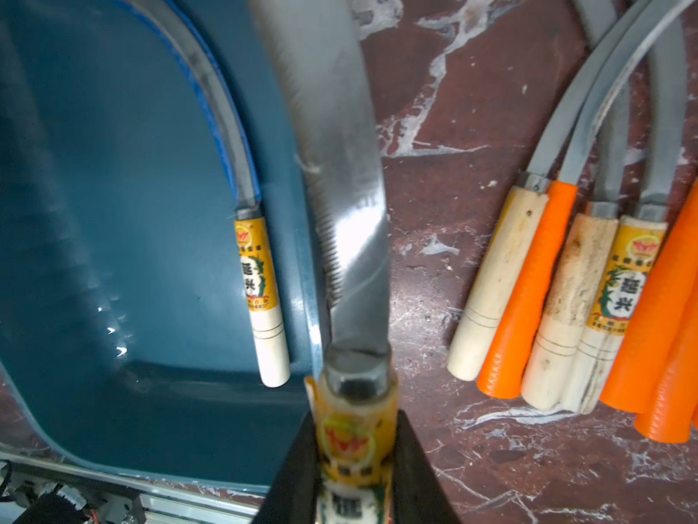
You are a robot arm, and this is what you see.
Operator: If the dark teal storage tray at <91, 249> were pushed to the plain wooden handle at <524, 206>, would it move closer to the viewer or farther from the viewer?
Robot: closer
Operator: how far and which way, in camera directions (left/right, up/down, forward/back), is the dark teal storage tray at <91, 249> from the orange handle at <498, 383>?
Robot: left by 33 centimeters, up by 9 centimeters, forward by 4 centimeters
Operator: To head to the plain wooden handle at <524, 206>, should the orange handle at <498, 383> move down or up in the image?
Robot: up
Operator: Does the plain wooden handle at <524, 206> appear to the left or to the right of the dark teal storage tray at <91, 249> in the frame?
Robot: right
